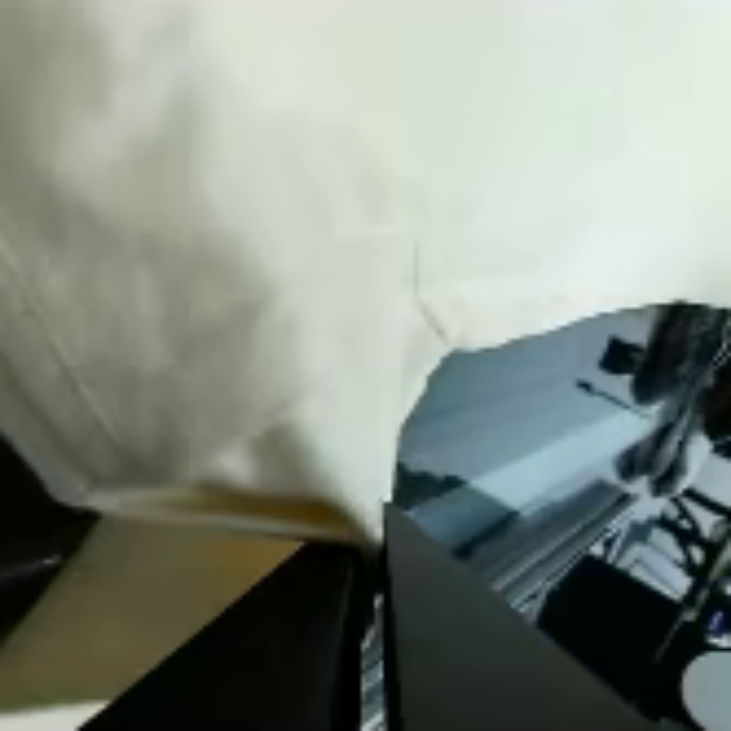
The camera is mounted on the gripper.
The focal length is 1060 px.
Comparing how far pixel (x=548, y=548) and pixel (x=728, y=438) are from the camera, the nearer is pixel (x=548, y=548).
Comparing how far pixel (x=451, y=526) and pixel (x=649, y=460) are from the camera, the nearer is pixel (x=451, y=526).
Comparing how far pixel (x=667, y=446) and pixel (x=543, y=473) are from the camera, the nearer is pixel (x=543, y=473).
